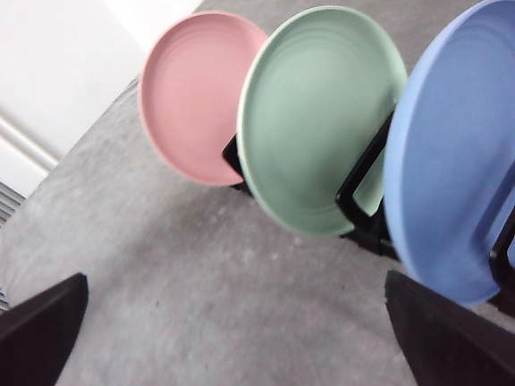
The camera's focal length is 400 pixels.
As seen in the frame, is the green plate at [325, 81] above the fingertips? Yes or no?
yes
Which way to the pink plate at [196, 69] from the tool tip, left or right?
left
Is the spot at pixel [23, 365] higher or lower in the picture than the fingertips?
lower
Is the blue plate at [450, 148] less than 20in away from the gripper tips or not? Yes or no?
yes
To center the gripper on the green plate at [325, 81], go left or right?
right
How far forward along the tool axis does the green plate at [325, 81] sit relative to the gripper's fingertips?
around 27.6cm
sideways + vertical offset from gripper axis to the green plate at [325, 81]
8.1cm right, 2.9cm up
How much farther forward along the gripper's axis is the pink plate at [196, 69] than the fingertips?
around 39.4cm
